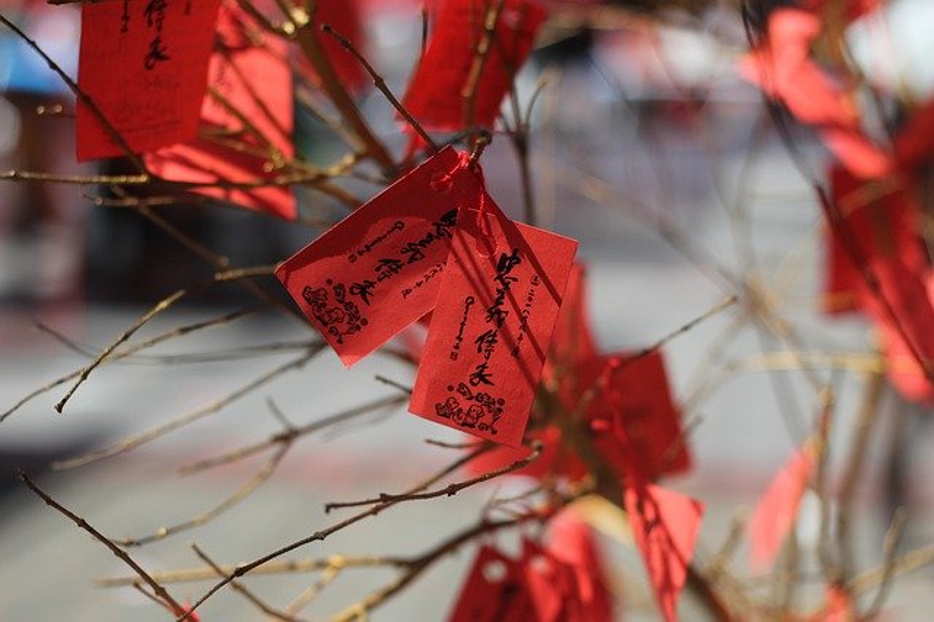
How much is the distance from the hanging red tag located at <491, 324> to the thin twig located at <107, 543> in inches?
I'd say 7.1 inches.

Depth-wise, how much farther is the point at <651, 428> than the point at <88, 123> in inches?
Just about 8.6 inches.

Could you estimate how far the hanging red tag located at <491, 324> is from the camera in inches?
I'd say 29.3 inches.

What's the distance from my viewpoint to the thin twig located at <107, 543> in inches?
Estimated at 28.9 inches.

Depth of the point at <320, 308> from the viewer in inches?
I'd say 29.3 inches.

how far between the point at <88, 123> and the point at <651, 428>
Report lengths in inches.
14.8 inches

